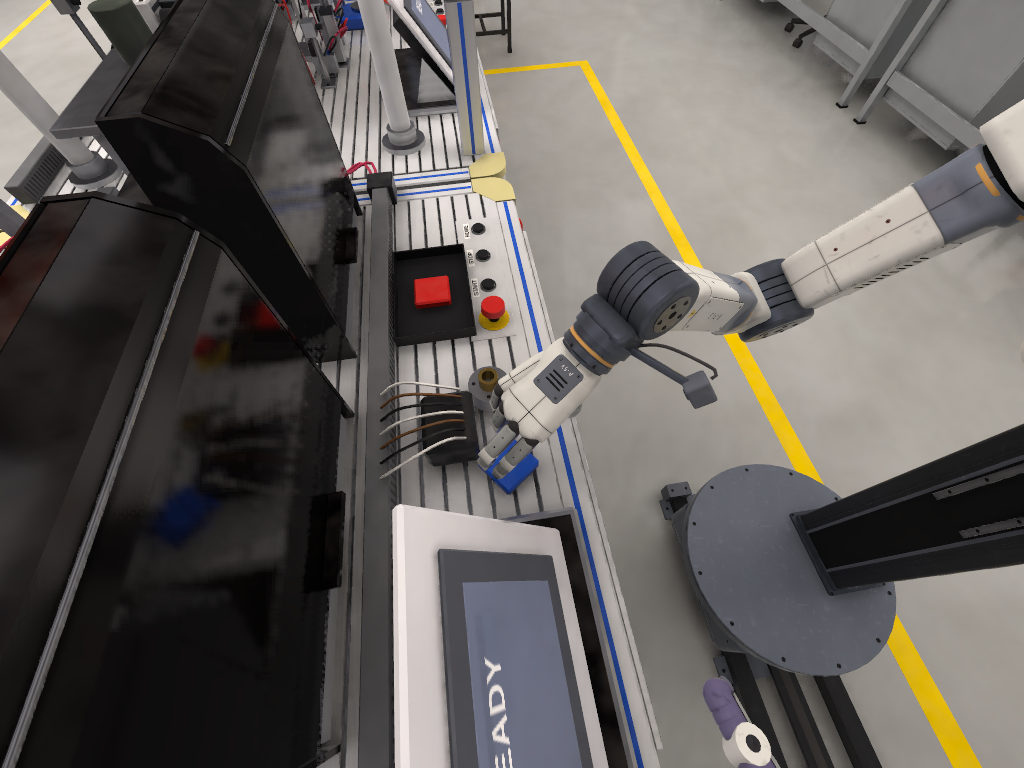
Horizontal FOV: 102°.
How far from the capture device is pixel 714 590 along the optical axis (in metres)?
0.927

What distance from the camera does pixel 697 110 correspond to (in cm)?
247.1

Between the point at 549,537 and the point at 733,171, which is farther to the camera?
the point at 733,171

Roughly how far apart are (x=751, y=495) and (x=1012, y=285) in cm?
176.7

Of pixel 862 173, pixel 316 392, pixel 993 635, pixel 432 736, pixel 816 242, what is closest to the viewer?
pixel 432 736

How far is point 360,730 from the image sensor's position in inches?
15.26

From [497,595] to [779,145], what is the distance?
2842mm

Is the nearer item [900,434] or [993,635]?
[993,635]

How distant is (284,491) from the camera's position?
1.235 feet

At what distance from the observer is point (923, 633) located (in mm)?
1097

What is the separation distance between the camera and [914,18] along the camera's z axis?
2.144 m

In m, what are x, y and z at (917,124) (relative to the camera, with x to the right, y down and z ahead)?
(2.064, -1.321, 2.106)

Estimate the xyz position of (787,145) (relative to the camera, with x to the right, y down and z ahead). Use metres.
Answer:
(1.509, -1.307, 2.267)

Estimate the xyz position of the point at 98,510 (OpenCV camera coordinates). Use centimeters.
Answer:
(-20.7, 6.3, 20.7)

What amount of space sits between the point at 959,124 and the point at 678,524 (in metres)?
2.375

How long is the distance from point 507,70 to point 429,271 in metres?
2.784

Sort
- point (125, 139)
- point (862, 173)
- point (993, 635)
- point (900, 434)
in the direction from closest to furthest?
point (125, 139) < point (993, 635) < point (900, 434) < point (862, 173)

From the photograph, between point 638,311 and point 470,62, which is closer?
point 638,311

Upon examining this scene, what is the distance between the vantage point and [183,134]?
356 mm

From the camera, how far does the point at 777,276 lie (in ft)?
1.851

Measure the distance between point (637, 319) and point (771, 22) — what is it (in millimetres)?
4214

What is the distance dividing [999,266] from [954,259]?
0.561ft

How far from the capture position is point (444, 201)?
2.802 ft
